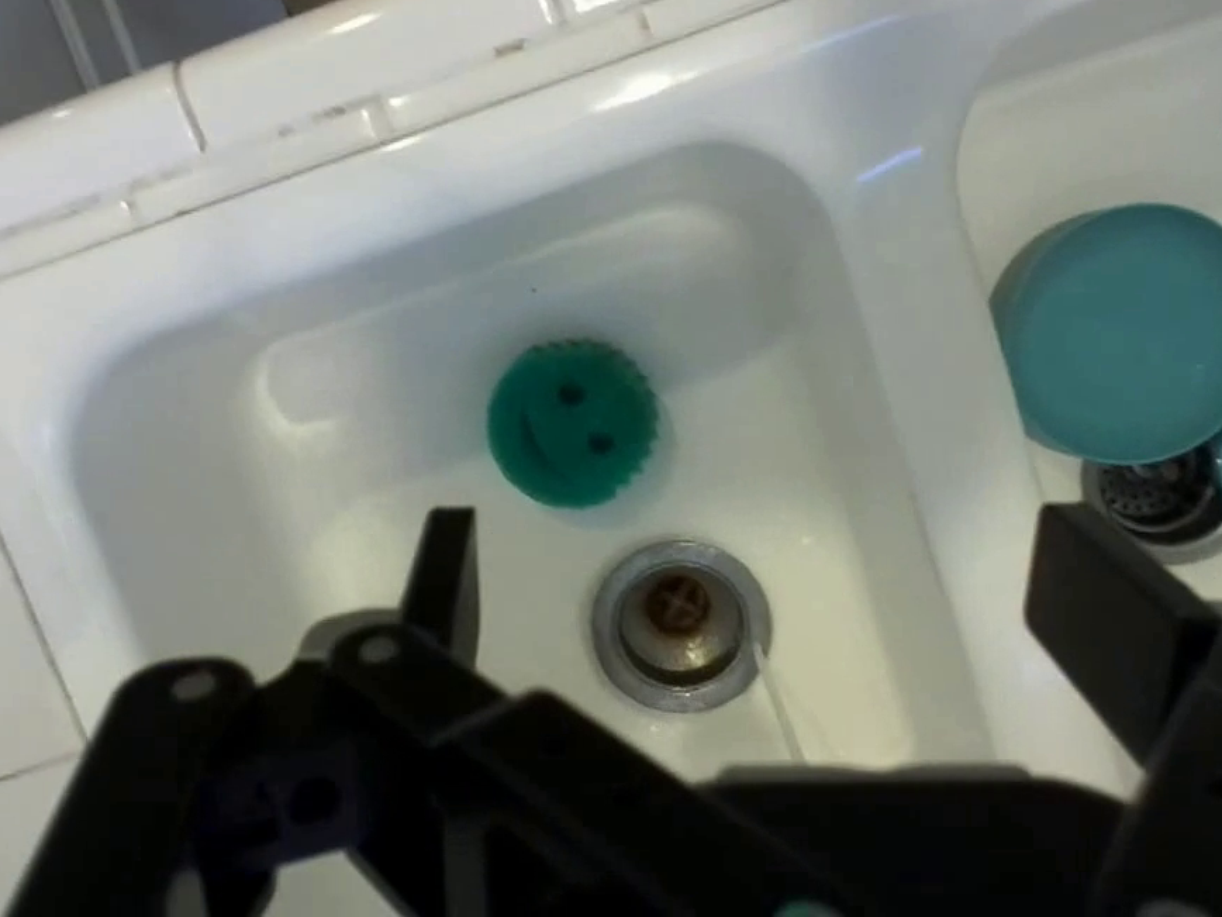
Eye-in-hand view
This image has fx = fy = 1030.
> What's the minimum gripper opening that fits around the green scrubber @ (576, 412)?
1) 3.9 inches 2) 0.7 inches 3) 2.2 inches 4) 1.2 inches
1)
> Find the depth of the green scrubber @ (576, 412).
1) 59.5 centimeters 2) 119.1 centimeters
1)
